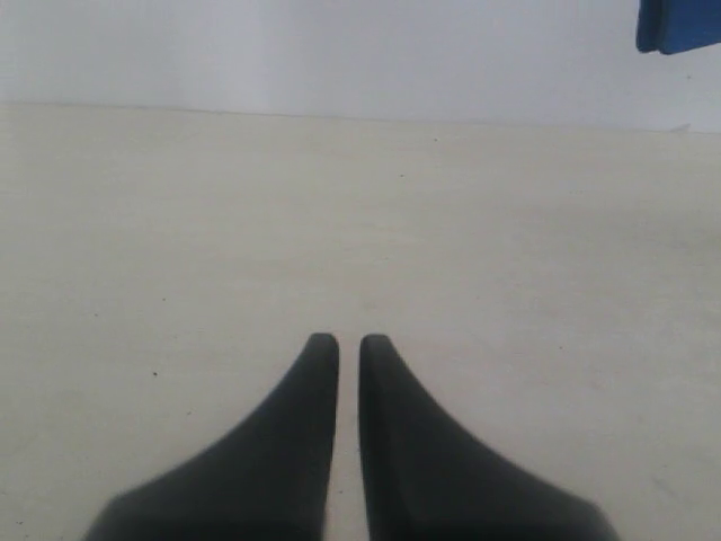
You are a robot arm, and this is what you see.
farther from camera: the spot at pixel <107, 236> or the spot at pixel <143, 408>?
=> the spot at pixel <107, 236>
From the camera's point of view, is the spot at pixel <350, 37> or the spot at pixel <464, 389> farther away?
=> the spot at pixel <350, 37>
the spot at pixel <327, 28> further than 40 cm from cam
Reply YES or NO.
=> YES
